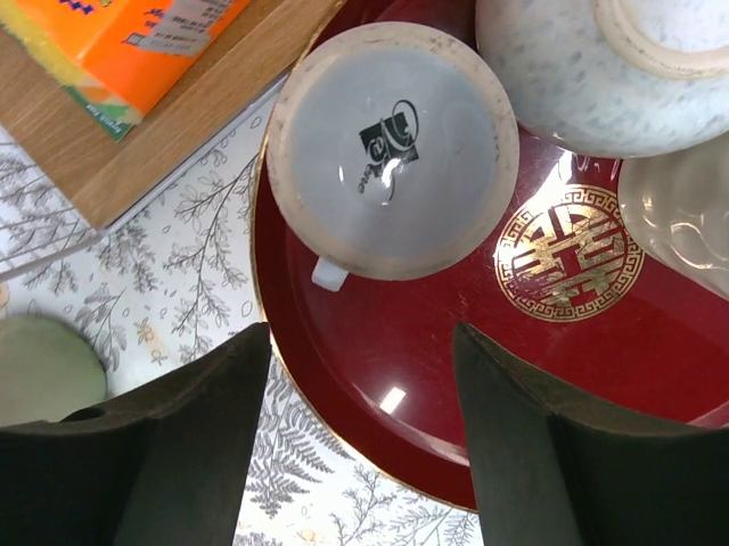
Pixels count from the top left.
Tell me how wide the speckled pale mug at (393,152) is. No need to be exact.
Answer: To fit around the speckled pale mug at (393,152), the fingers should spread 66 mm.
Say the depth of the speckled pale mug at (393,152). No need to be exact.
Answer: Along the camera's viewing axis, the speckled pale mug at (393,152) is 123 mm out.
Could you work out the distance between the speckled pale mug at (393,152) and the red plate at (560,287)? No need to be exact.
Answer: The actual distance between the speckled pale mug at (393,152) and the red plate at (560,287) is close to 140 mm.
